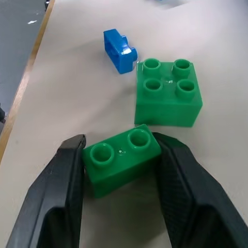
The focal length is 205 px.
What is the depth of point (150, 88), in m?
0.10
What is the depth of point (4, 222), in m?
0.09
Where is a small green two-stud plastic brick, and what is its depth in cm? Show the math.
Location: (121, 158)
Edge pixels: (88, 175), (157, 143)
Span in the image = sqrt((157 - 88)**2 + (175 - 143)**2) = 76 px
True span ~ 3.0 cm
Depth = focal length * true span / span in the image = 205 * 3.0 / 76 = 8.1 cm
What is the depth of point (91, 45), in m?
0.16
